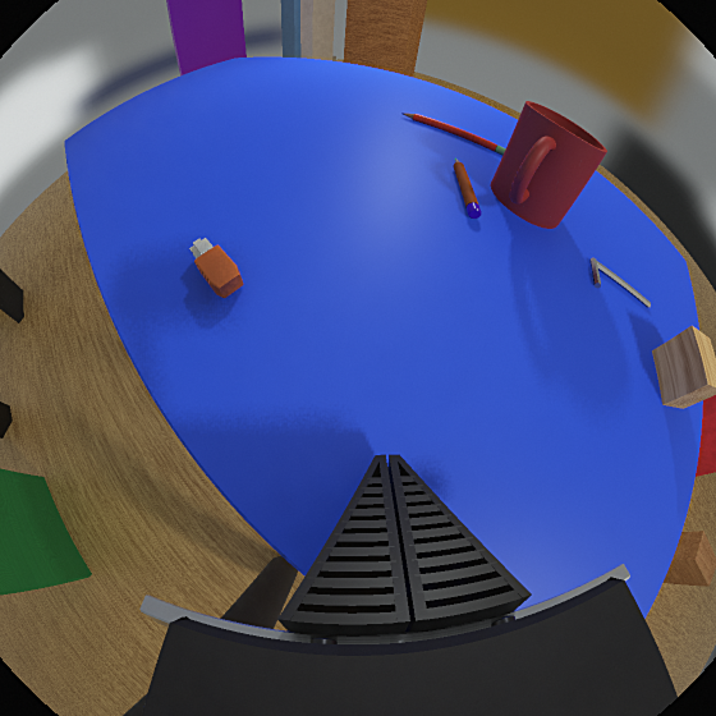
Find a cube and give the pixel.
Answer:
(678,367)

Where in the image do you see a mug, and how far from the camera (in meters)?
(554, 170), 0.141 meters

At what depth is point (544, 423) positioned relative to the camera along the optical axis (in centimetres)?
12.5

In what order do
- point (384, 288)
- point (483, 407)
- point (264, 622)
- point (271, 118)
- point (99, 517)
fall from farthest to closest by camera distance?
point (99, 517), point (264, 622), point (271, 118), point (384, 288), point (483, 407)

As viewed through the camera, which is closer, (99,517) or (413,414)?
(413,414)

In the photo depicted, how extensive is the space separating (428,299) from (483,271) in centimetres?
4.7

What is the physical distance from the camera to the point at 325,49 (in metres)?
1.369

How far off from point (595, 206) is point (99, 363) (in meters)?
1.514

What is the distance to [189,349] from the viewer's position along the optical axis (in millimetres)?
128

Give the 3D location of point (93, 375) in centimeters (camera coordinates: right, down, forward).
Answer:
(-108.9, 7.1, 84.7)

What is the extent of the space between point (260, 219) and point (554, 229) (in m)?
0.233

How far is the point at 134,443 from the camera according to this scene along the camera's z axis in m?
0.773

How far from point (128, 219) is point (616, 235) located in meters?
0.481

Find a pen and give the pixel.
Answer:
[467, 191]

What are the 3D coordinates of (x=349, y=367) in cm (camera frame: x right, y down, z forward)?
(-0.4, 0.4, 13.0)

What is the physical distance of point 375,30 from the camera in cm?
106.0

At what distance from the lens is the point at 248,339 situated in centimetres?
13.2

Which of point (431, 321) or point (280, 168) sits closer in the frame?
point (431, 321)

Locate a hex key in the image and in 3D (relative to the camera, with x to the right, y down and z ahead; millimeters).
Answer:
(614,279), at (220, -68, 174)

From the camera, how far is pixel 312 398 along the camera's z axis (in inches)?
4.85

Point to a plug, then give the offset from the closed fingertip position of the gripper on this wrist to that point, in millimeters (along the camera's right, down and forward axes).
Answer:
(216, 267), offset (-84, -89, 31)

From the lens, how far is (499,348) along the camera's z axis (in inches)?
5.50
